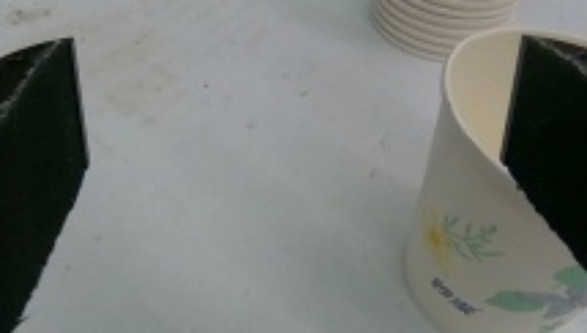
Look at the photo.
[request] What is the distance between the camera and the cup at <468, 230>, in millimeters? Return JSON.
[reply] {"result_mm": 164}
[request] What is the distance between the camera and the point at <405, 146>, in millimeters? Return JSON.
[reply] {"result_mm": 255}
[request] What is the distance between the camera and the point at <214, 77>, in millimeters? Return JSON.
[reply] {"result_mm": 270}
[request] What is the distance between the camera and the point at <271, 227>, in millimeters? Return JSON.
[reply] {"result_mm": 218}
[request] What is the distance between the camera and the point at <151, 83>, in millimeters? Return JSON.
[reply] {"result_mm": 262}
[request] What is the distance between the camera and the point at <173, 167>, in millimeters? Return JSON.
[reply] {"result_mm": 231}
